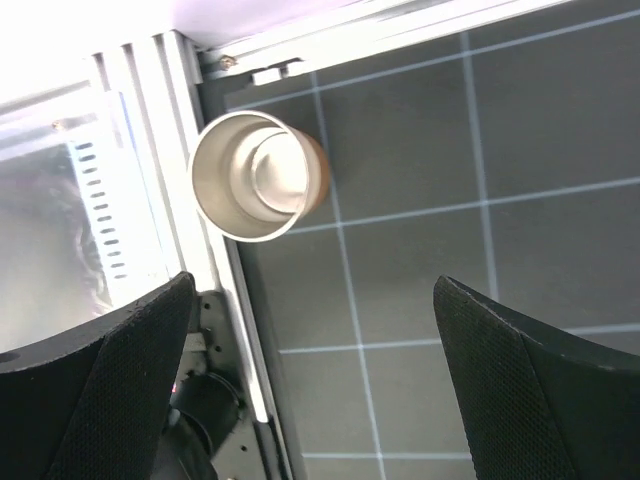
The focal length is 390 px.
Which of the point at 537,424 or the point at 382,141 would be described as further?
the point at 382,141

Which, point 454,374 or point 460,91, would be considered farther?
point 460,91

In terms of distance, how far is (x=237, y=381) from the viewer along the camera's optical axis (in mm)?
352

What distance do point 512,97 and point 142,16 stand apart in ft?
0.877

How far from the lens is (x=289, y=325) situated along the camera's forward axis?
33.6 cm

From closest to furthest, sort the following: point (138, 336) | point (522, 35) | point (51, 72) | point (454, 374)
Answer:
1. point (138, 336)
2. point (454, 374)
3. point (522, 35)
4. point (51, 72)

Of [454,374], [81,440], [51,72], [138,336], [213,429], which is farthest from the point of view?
[51,72]

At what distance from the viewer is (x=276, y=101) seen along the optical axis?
0.301 metres

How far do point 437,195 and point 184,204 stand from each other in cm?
20.7

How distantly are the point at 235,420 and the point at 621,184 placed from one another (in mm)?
349

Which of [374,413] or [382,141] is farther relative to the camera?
[374,413]

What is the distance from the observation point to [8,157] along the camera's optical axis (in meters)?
0.364

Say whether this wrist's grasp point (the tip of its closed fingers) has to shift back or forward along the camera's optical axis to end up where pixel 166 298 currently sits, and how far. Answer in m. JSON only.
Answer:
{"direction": "back", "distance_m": 0.023}

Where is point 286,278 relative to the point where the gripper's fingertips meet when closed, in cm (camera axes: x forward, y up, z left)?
(17.9, -1.2, 2.5)

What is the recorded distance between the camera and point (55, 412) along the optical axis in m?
0.072

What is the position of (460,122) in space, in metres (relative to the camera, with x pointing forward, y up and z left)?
(0.275, 0.084, -0.098)

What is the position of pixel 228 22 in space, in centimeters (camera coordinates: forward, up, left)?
(30.6, 17.3, 7.3)

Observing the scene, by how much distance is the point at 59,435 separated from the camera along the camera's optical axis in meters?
0.073

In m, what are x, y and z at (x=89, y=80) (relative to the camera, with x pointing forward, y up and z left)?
(0.332, 0.138, 0.198)

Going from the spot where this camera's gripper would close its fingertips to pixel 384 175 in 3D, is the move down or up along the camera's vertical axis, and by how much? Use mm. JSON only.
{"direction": "up", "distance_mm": 68}

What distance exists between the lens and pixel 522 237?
28.0 centimetres

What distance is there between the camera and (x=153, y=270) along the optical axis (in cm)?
35.2

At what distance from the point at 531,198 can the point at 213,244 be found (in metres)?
0.250

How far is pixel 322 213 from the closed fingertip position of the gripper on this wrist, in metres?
0.166

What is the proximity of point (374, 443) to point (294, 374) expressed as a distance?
91 mm

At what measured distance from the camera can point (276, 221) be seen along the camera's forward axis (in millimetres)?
283

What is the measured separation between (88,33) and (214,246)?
18.6 centimetres
